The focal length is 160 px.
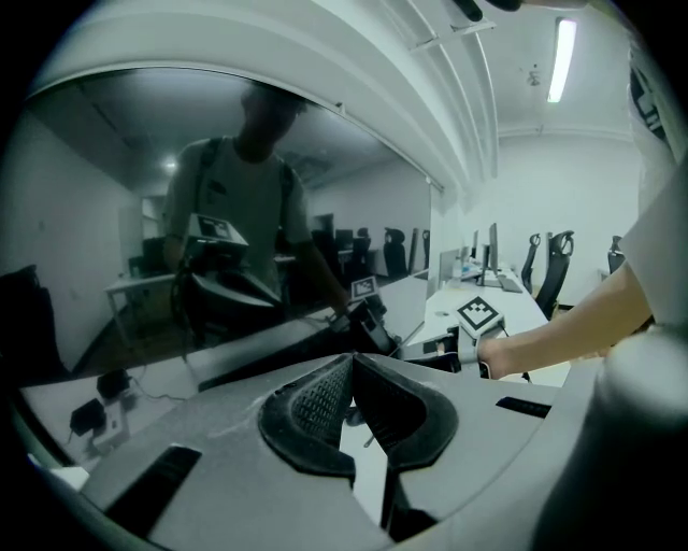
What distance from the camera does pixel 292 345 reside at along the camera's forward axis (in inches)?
5.25

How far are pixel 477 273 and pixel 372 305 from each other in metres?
1.403

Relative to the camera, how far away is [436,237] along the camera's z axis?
66.33 inches

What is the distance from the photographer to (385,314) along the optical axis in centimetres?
24.2

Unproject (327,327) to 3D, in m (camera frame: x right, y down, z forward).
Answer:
(-0.022, 0.054, 0.161)

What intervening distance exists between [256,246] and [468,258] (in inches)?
100.30

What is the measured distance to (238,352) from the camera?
10.0 cm

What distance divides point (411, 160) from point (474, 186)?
192.5 cm

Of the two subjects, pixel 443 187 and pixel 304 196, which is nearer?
pixel 304 196

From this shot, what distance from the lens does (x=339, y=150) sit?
0.140 metres

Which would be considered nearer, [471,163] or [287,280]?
[287,280]

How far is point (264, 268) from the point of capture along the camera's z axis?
0.111m

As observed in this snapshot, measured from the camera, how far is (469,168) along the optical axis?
5.938ft

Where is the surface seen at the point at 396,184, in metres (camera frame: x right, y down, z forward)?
(0.071, -0.136, 0.222)

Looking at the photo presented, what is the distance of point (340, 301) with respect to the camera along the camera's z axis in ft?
0.559

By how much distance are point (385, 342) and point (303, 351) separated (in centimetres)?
15.8

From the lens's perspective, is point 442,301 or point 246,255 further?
point 442,301
